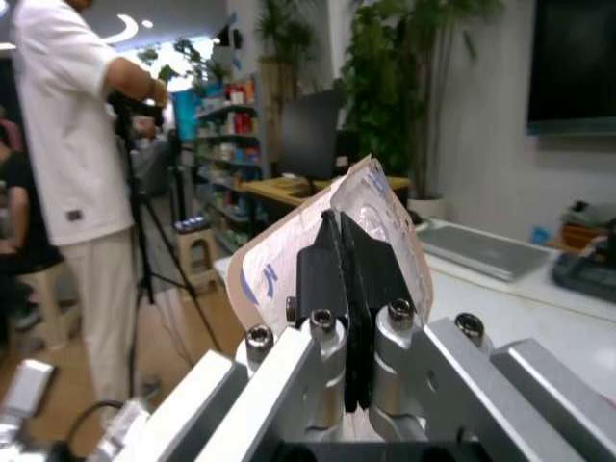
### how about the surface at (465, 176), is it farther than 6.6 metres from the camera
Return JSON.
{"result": false}

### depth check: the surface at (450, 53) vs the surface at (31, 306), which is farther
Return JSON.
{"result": "surface at (450, 53)"}

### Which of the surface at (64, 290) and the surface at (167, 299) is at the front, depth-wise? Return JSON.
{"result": "surface at (64, 290)"}

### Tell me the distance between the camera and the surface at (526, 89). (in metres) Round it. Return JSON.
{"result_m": 2.3}

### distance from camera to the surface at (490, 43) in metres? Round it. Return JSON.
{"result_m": 2.5}

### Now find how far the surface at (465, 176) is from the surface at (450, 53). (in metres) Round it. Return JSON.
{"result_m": 0.8}

